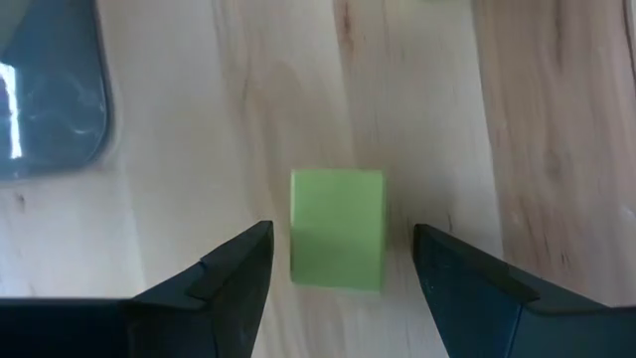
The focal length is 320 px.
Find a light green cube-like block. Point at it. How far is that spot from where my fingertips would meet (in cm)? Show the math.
Where the fingertips would meet: at (350, 238), depth ≈ 11.0 cm
Light green cube-like block: at (338, 231), depth ≈ 9.5 cm
Forward = object depth − fingertip depth = 9.5 − 11.0 = -1.5 cm
Right of the fingertips ≈ -0.5 cm
Down from the fingertips ≈ -0.4 cm
Total distance = √(forward² + right² + down²) = √((-1.5)² + (-0.5)² + (-0.4)²) = 1.6 cm
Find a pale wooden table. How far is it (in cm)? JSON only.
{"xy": [556, 118], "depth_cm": 10.0}
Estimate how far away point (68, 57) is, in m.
0.123
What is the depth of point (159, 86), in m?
0.124
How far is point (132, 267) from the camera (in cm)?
13.0
